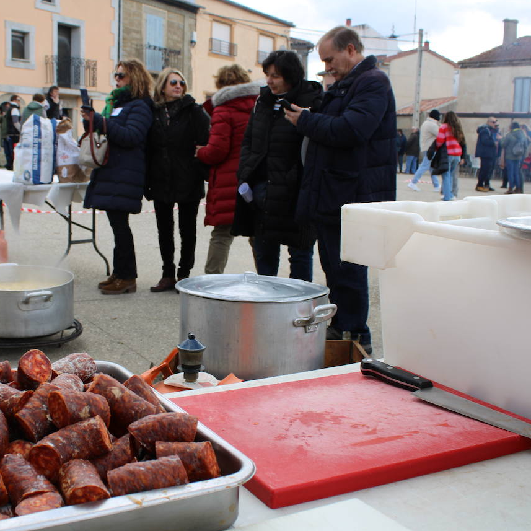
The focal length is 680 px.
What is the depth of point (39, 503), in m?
0.971
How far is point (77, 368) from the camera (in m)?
1.426
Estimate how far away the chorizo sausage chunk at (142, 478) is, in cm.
102.5
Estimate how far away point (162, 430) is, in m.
1.152
